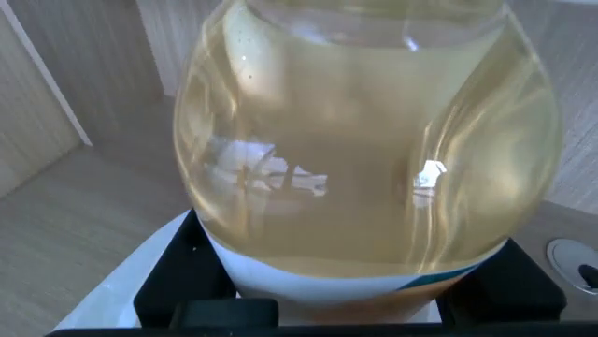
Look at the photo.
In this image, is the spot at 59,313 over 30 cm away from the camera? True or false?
False.
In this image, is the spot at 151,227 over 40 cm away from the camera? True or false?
False.
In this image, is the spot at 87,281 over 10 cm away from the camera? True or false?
True.
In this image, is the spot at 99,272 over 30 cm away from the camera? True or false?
False.
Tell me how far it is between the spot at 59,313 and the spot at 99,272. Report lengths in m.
0.034 m.
